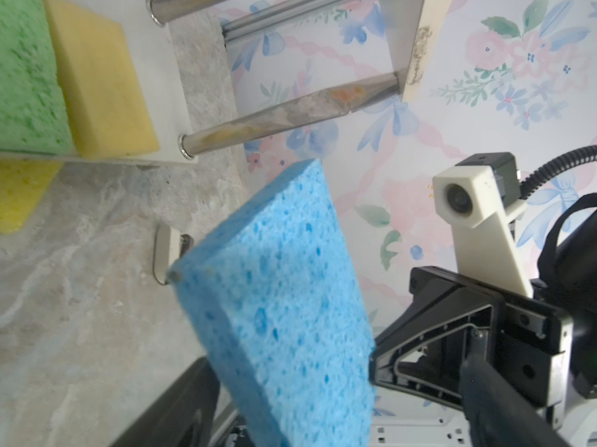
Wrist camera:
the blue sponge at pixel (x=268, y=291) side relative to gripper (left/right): left
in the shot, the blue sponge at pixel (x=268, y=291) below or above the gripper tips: above
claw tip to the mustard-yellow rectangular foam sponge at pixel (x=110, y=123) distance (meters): 0.273
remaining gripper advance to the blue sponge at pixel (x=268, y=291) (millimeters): 10
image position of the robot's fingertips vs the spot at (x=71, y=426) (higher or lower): higher
